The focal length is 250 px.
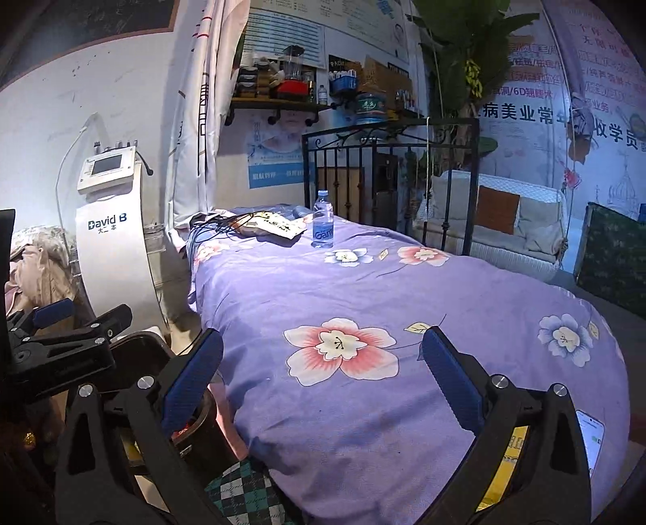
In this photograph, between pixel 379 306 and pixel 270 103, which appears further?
pixel 270 103

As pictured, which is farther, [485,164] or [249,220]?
[485,164]

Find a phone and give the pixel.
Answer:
(594, 438)

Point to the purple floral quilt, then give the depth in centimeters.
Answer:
(404, 291), 48.6 centimeters

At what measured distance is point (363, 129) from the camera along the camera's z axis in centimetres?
122.7

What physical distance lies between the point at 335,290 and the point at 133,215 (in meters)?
0.925

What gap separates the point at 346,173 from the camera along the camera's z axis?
1.423m

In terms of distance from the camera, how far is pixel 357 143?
1366 mm

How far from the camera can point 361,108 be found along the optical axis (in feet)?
5.390

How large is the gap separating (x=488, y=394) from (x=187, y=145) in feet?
4.179

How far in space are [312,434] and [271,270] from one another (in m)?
0.426

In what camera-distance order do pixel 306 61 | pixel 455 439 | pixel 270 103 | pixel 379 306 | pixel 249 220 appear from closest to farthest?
pixel 455 439, pixel 379 306, pixel 249 220, pixel 270 103, pixel 306 61

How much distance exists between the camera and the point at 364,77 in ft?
5.360

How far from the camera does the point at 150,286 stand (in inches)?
34.69

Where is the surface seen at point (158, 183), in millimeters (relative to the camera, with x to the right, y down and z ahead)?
(-962, -453, 1165)

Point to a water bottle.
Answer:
(323, 226)

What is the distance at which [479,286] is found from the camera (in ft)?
1.540

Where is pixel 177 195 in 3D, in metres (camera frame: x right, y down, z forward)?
(-0.724, -0.326, 1.045)

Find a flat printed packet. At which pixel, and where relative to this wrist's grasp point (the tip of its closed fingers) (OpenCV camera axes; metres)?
(279, 228), offset (-0.151, -0.145, 0.687)

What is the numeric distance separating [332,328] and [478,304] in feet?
0.981

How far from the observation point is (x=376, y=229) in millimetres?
874
